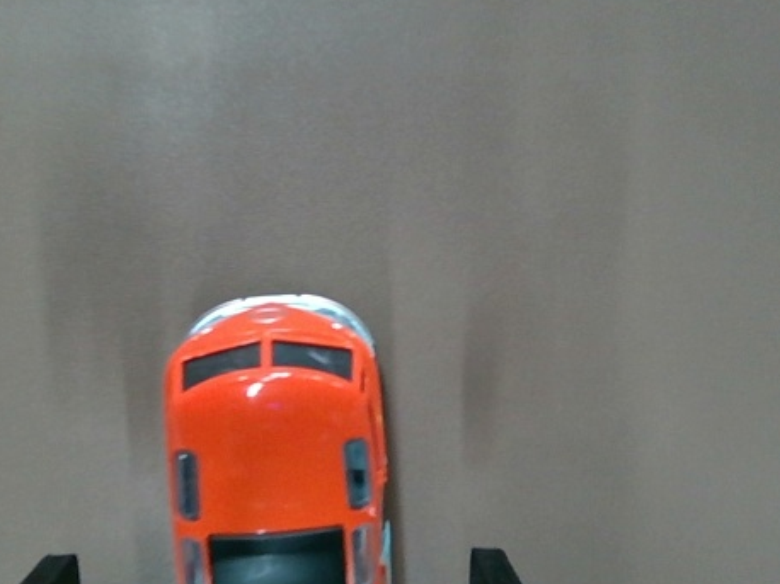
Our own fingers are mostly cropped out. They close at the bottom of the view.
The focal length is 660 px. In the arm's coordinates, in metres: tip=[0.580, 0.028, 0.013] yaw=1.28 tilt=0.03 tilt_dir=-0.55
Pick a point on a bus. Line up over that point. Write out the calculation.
Bus: at (276, 515)
Going straight down, the gripper lands at: (278, 565)
Error right in the image ≈ 0.002 m
Error up in the image ≈ 0.027 m
Image right, in the arm's axes = (cos(yaw), sin(yaw)) = (cos(1.28), sin(1.28)) = (0.287, 0.958)
Image up, in the arm's axes = (-sin(yaw), cos(yaw)) = (-0.958, 0.287)
Move = error right × image right + error up × image up = 0.002 × (0.287, 0.958) + 0.027 × (-0.958, 0.287) = (-0.025, 0.010) m
Goal = tip + move = (0.580, 0.028) + (-0.025, 0.010) = (0.555, 0.038) m
Length of the move = √((-0.025)² + 0.010²) = 0.027 m
Lined up before moving (within 0.02 m)? 0.027 ≥ 0.02, so no
